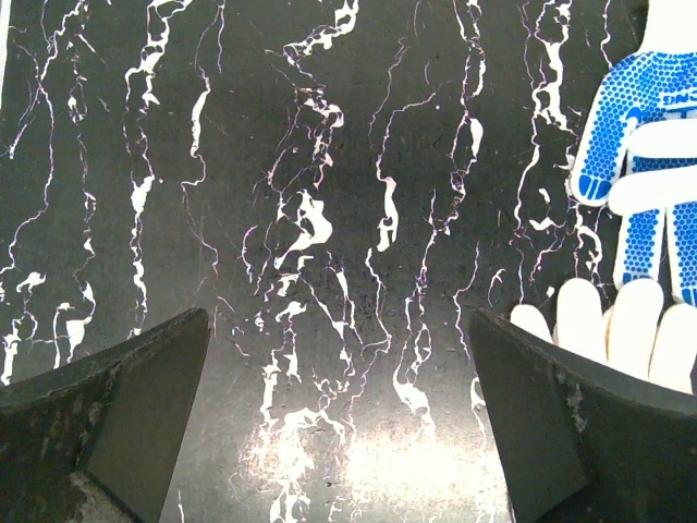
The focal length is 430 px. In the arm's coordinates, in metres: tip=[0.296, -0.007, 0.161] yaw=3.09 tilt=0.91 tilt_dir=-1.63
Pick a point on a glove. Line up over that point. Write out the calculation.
Glove: pixel (651, 86)
Where the gripper would land: (337, 299)
Gap right in the picture: about 0.216 m
Gap up in the picture: about 0.148 m
Picture right, in the arm's axes = (cos(yaw), sin(yaw)) = (cos(3.09), sin(3.09)) = (-0.999, 0.052)
Picture up, in the arm's axes = (-sin(yaw), cos(yaw)) = (-0.052, -0.999)
Move = gap right * picture right + gap up * picture up = 0.216 * (-0.999, 0.052) + 0.148 * (-0.052, -0.999) = (-0.223, -0.137) m
Goal = tip + move = (0.296, -0.007) + (-0.223, -0.137) = (0.073, -0.144) m
Distance to move = sqrt((-0.223)^2 + (-0.137)^2) = 0.262 m
Already lined up (within 0.02 m)? 0.262 >= 0.02, so no
